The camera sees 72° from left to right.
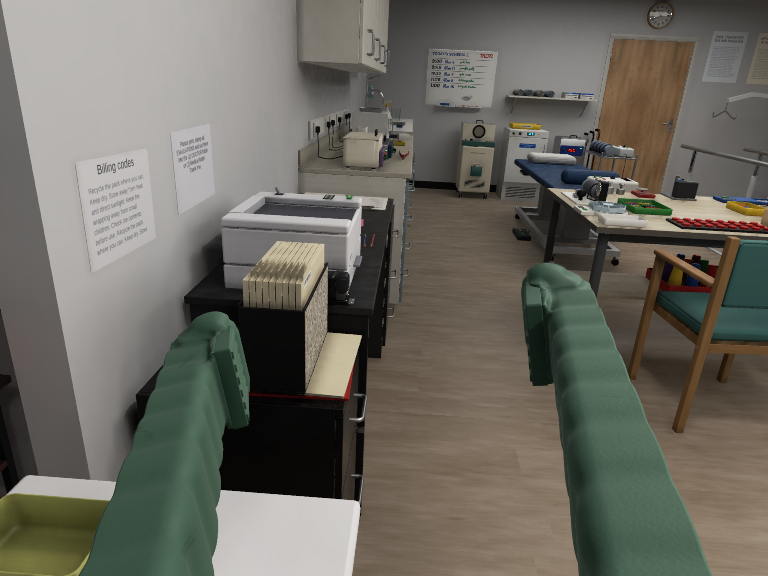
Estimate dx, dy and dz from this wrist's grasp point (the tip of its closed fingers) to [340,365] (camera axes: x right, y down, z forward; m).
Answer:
(-0.106, 0.170, 1.065)

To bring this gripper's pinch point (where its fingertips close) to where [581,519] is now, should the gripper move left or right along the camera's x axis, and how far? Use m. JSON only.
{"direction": "right", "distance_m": 0.034}

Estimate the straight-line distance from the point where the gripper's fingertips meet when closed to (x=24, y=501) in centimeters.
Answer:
44.1

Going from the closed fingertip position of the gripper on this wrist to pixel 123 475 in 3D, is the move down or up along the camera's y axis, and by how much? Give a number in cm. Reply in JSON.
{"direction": "down", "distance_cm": 2.4}

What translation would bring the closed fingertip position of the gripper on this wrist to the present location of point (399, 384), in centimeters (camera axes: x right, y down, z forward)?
(7.4, 43.9, 229.6)

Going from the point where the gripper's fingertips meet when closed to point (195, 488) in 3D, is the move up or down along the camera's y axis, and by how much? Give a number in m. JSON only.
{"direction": "down", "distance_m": 0.027}

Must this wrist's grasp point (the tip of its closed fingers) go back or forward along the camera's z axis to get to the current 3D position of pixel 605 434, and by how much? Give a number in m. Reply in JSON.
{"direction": "back", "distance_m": 0.123}

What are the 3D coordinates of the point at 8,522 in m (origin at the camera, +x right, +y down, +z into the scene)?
(-0.339, 0.212, 0.480)

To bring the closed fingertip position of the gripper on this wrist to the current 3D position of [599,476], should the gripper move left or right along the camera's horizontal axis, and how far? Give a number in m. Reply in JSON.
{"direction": "right", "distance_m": 0.041}

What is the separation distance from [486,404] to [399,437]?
1.579ft

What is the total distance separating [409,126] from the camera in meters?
5.806

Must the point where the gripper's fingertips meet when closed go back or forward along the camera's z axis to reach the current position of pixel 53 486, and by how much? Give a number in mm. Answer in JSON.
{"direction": "forward", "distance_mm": 308}

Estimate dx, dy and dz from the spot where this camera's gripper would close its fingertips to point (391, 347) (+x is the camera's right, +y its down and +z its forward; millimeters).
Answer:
(41, 303, 2648)

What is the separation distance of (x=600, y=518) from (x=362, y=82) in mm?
6605

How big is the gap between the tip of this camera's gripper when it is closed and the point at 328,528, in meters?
0.349

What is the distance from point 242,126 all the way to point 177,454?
77.55 inches

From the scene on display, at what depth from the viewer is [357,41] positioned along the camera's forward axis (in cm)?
269.6

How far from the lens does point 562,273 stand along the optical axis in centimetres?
21.2

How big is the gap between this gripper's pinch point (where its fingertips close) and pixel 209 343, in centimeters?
7.2

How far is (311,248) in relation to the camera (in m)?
1.321
